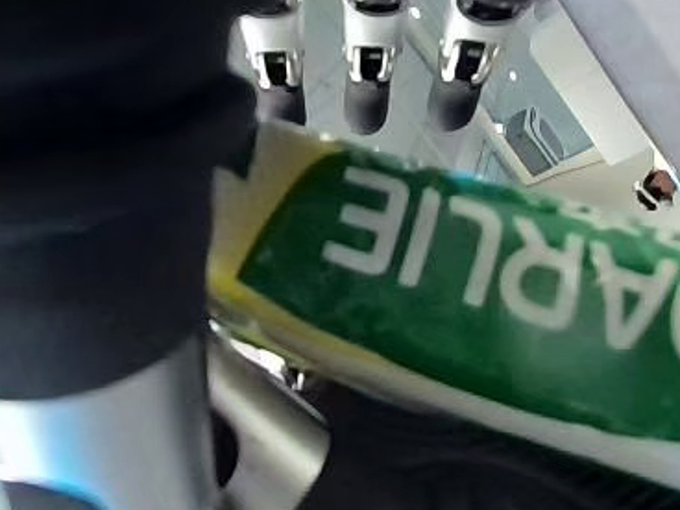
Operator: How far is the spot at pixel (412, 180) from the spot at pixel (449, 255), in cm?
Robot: 1.5
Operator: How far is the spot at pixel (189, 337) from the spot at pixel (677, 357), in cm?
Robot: 7.2
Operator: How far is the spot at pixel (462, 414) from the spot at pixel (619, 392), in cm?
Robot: 2.4
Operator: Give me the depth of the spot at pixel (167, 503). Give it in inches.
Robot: 3.0
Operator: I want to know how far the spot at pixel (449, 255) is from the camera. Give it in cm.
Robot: 9.3
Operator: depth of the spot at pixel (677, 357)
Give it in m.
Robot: 0.086
